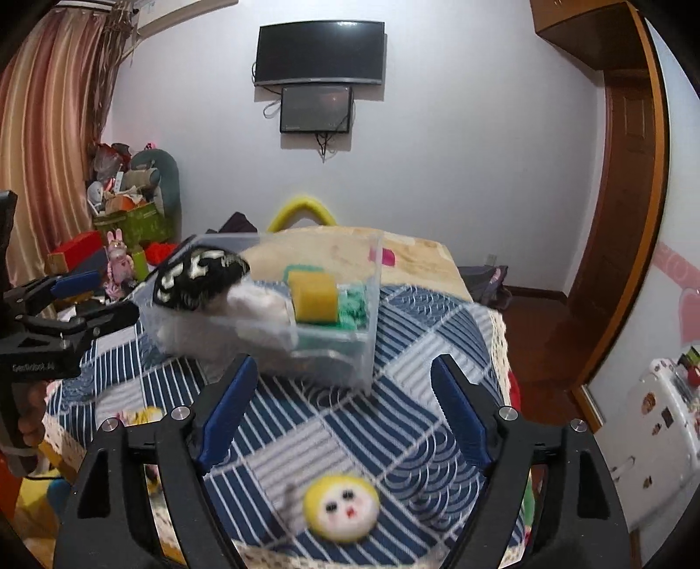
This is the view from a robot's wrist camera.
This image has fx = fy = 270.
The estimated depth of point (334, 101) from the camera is 1.20 m.
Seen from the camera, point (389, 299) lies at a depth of 0.33 m.
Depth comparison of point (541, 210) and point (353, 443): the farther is point (541, 210).
